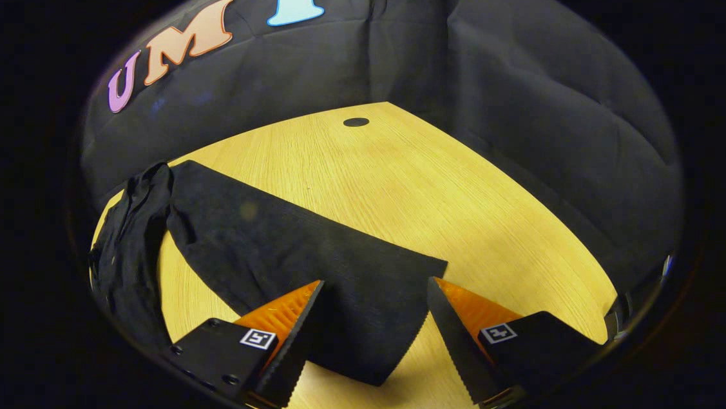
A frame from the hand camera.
### Which is further off, the table located at x=446, y=187 or the surface at x=377, y=99?
surface at x=377, y=99

### Which is nearest the camera out of the tabletop located at x=355, y=122 and the surface at x=363, y=143?
surface at x=363, y=143

### I'm trying to tell which is farther from the camera, the surface at x=338, y=346 or the surface at x=435, y=102.
surface at x=435, y=102

### Out of the surface at x=460, y=124 and the surface at x=206, y=211, which one is the farther away?
surface at x=460, y=124

### Tell me the distance from the camera to the surface at x=353, y=284. [centimeters]
15.2

